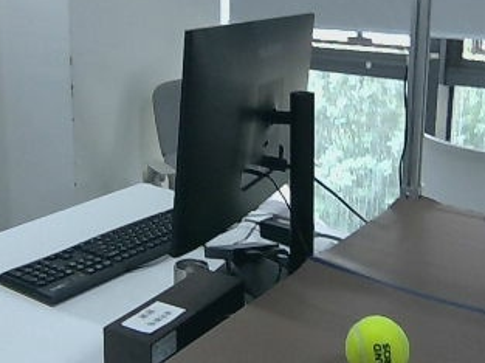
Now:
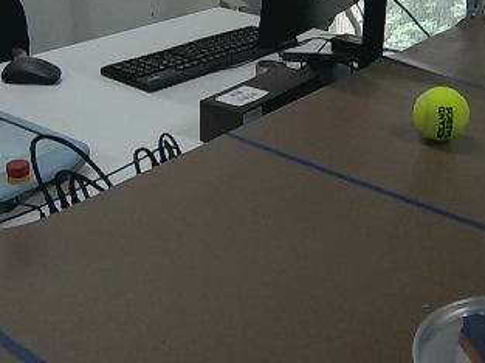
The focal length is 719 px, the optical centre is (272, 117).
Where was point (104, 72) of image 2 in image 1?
[2, 280]
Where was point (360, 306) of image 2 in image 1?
out of view
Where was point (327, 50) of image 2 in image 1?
[255, 237]
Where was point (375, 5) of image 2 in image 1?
[301, 196]
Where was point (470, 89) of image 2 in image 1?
[410, 299]
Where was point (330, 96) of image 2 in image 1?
[252, 322]
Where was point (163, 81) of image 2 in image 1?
[68, 290]
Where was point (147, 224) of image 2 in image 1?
out of view
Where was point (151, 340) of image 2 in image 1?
out of view
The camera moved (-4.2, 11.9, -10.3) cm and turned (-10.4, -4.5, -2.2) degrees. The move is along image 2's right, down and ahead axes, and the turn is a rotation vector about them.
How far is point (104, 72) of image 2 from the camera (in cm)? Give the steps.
Match in image 1: (2, 280)
Lens distortion: small
Corrected for the turn = (2, 280) rotated by (10.4, 4.5, 2.2) degrees = (67, 136)
Parallax in y = 136 - 72 = 64 px
Pixels from centre = 136 - 117 = 19 px
Depth = (focal length * move down - pixels from centre * move ahead) / parallax = (719 * 11.9 - 19 * (-10.3)) / 64 = (8556.1 - (-195.7)) / 64 = 8751.8 / 64 = 136.7 cm
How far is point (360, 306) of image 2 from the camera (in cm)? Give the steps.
Match in image 1: out of view, so can't triangulate
Depth: about 59.5 cm
